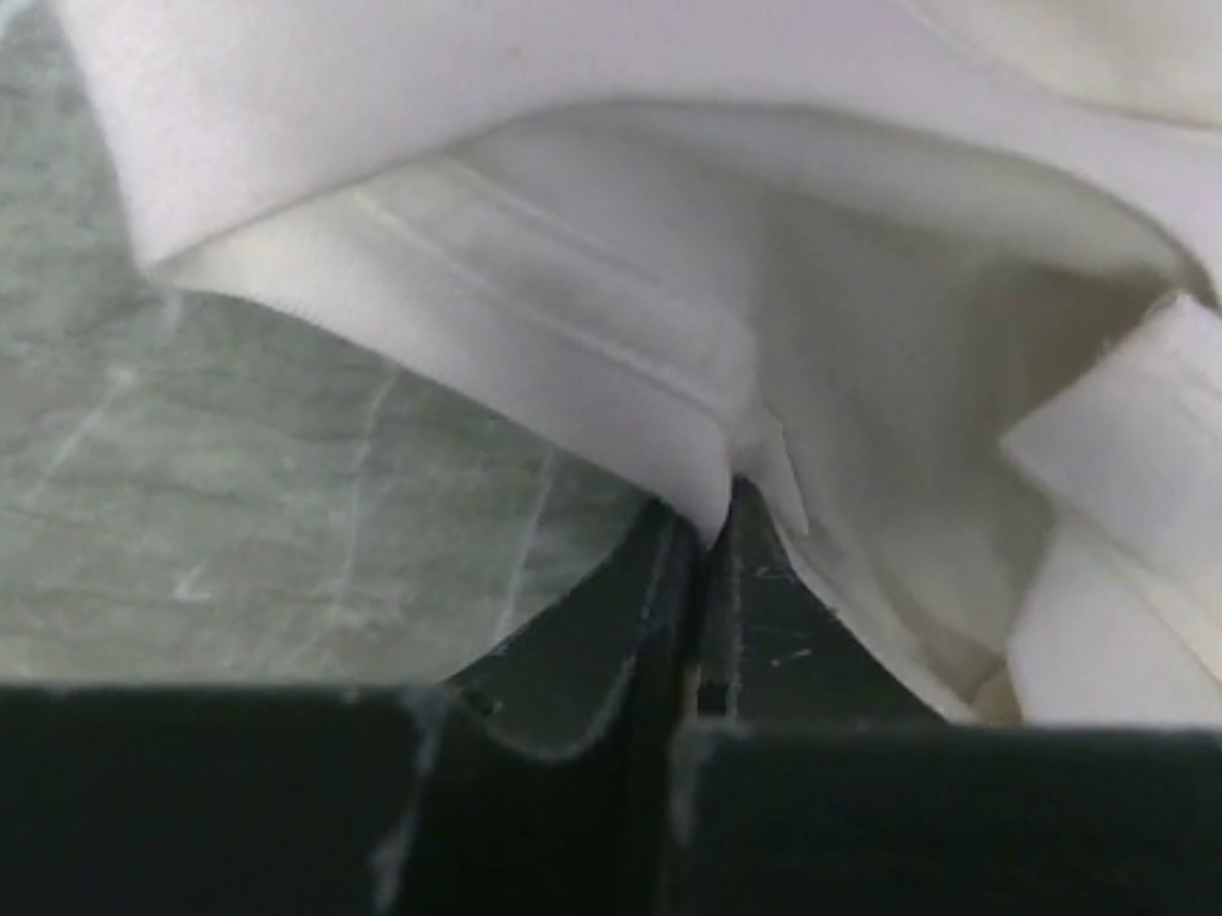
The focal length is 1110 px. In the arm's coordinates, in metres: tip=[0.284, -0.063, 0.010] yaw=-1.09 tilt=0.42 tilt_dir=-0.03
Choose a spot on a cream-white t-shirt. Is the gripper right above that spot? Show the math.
Cream-white t-shirt: pixel (1067, 134)
Where the gripper would land: (711, 490)
Gap right in the picture ≈ 0.042 m
Gap up in the picture ≈ 0.049 m
Picture right, in the arm's axes = (cos(yaw), sin(yaw)) = (cos(-1.09), sin(-1.09)) = (0.462, -0.887)
Picture up, in the arm's axes = (-sin(yaw), cos(yaw)) = (0.887, 0.462)
Move = gap right × picture right + gap up × picture up = 0.042 × (0.462, -0.887) + 0.049 × (0.887, 0.462) = (0.063, -0.015) m
Goal = tip + move = (0.284, -0.063) + (0.063, -0.015) = (0.347, -0.078) m
Length of the move = √(0.063² + (-0.015)²) = 0.065 m
Lined up (within 0.02 m)? 0.065 ≥ 0.02, so no
